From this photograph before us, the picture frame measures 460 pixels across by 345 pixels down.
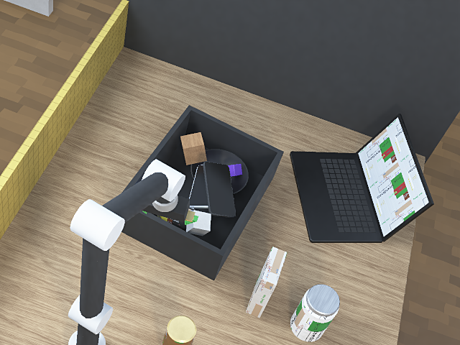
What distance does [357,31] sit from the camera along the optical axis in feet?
6.508

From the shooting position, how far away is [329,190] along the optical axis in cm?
205.9

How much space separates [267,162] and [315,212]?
0.195 meters

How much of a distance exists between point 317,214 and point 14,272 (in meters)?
0.827

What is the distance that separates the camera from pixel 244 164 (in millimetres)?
2003

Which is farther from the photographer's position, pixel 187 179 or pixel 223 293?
pixel 187 179

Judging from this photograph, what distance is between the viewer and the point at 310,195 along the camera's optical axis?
80.15 inches

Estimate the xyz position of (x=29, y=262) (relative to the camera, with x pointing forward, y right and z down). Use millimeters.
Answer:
(1735, -492, 221)

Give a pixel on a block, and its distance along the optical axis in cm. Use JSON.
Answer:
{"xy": [200, 224], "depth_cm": 175.0}

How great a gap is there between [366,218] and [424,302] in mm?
914

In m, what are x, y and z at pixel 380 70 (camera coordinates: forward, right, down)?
(2.056, 0.437, -0.295)

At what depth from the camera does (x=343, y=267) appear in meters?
1.916

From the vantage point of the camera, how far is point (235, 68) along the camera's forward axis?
220.9cm

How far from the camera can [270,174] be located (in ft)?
6.268

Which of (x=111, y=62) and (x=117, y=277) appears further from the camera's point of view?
(x=111, y=62)

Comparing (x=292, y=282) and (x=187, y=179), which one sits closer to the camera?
(x=292, y=282)

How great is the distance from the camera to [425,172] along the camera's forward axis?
10.534 feet

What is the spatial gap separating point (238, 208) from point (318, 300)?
40.5cm
